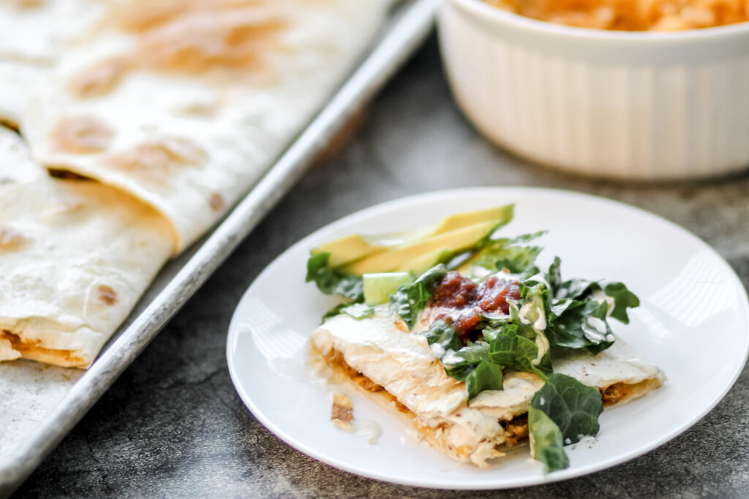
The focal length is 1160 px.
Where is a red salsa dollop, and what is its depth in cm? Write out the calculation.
Position in the image: (472, 300)
Edge pixels: (428, 306), (519, 289)
Apparent size = √((519 - 428)² + (306 - 289)²) = 93 px
Real size ≈ 3.8 cm
Depth = focal length × real size / apparent size = 1160 × 3.8 / 93 = 47.4 cm
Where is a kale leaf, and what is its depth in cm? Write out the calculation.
Position in the image: (562, 418)
Edge pixels: (543, 469), (578, 381)
Apparent size = √((578 - 543)² + (469 - 381)²) = 95 px
Real size ≈ 3.6 cm
Depth = focal length × real size / apparent size = 1160 × 3.6 / 95 = 44.0 cm
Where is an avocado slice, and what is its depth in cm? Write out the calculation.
Position in the image: (400, 239)
Edge pixels: (311, 253), (510, 212)
Apparent size = √((510 - 311)² + (253 - 212)²) = 203 px
Real size ≈ 9.5 cm
Depth = focal length × real size / apparent size = 1160 × 9.5 / 203 = 54.3 cm
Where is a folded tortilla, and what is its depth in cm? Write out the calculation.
Position in the image: (445, 396)
Edge pixels: (313, 351), (660, 383)
Apparent size = √((660 - 313)² + (383 - 351)²) = 348 px
Real size ≈ 13.8 cm
Depth = focal length × real size / apparent size = 1160 × 13.8 / 348 = 46.0 cm
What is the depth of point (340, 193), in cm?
64.9
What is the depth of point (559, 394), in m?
0.438
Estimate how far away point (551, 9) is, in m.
0.644
